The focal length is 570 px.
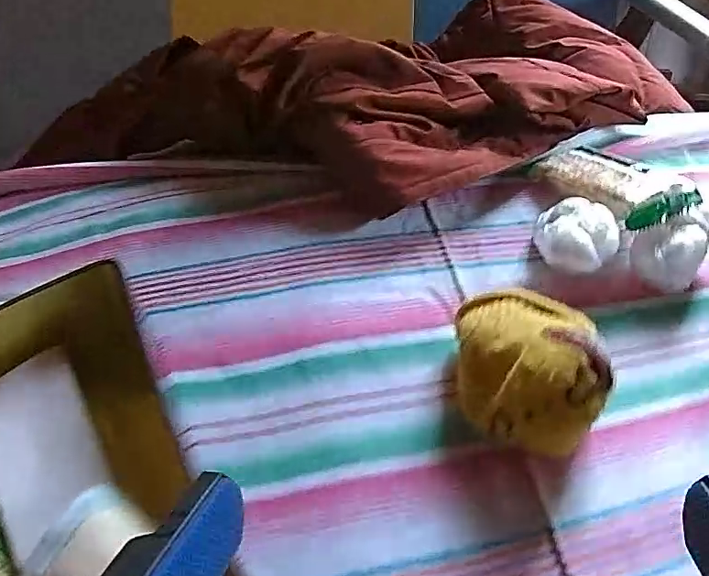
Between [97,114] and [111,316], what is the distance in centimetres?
38.4

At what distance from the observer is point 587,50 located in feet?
1.774

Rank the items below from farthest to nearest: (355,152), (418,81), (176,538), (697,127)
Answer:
(697,127), (418,81), (355,152), (176,538)

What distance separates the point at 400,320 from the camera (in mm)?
276

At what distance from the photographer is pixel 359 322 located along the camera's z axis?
0.275 meters

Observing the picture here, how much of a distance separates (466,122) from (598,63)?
0.283 metres

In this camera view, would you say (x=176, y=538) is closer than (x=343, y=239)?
Yes

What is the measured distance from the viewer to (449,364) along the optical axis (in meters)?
0.255

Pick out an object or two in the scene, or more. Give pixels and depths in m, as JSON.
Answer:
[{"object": "yellow ball", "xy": [523, 370], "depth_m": 0.196}]

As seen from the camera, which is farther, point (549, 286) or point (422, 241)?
point (422, 241)

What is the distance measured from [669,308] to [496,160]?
13.9 centimetres

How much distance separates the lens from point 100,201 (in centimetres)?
36.0

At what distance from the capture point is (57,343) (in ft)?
0.820

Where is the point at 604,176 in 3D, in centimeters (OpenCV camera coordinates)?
(14.2, -6.7, 29.9)

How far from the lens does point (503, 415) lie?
202mm

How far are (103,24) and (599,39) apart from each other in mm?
717

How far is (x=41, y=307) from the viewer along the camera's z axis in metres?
0.237

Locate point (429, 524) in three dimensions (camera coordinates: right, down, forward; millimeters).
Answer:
(26, 90, 201)
